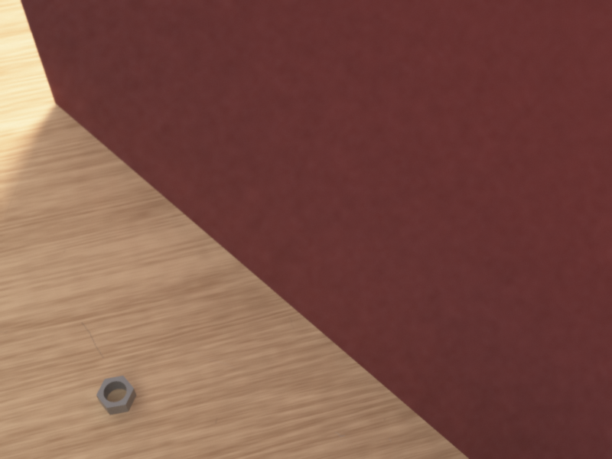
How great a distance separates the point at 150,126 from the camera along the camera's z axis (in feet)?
0.966

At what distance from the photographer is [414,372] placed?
0.850 feet

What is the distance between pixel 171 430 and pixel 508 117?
0.154m

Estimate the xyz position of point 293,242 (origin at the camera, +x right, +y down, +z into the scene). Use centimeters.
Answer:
(-0.4, 0.4, 26.7)

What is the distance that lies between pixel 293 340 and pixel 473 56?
5.84 inches

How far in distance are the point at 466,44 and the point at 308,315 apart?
0.479 ft

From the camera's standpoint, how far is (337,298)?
26.7 centimetres

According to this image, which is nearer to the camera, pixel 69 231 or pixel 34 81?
pixel 69 231

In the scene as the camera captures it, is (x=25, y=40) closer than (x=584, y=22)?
No

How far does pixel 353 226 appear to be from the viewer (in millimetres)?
233

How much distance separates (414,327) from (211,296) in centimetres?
8.3

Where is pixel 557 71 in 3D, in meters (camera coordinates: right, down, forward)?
(0.040, -0.025, 0.149)

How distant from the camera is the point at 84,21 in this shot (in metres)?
0.282

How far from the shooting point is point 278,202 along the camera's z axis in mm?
258

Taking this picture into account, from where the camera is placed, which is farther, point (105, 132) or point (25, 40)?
point (25, 40)

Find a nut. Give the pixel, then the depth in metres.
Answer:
(113,385), 0.280 metres

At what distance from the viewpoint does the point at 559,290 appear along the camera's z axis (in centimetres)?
18.4

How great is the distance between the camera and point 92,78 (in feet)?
1.005
